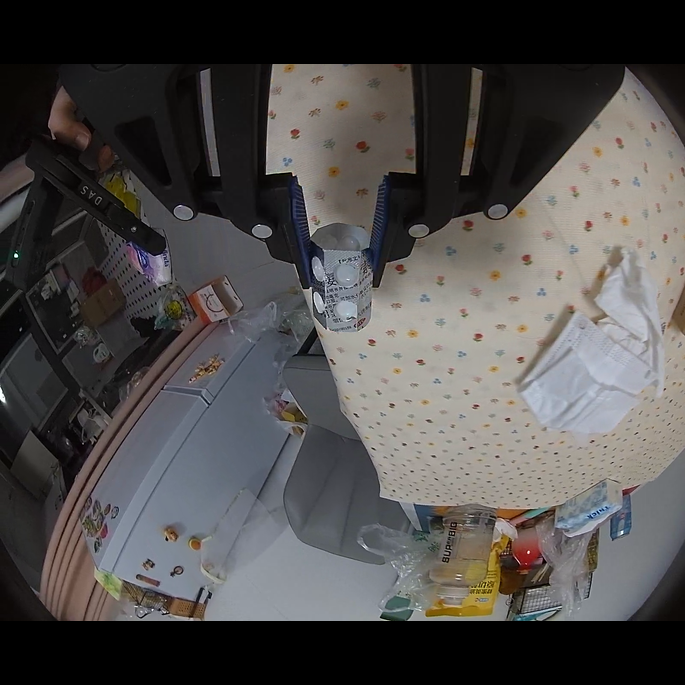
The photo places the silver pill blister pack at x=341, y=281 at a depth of 109 mm.
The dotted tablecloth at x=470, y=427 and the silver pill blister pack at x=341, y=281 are 242 mm apart.
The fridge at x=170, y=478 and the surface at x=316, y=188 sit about 1002 mm from each other.
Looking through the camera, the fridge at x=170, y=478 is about 707 mm away.
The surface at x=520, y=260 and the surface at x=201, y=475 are 1105 mm apart.
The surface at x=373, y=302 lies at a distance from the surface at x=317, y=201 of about 88 mm.
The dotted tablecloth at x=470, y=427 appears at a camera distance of 263 mm.
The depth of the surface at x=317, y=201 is 162 mm.
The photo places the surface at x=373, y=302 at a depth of 203 mm.
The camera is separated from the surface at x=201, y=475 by 824 mm.
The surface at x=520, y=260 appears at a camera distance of 138 mm.
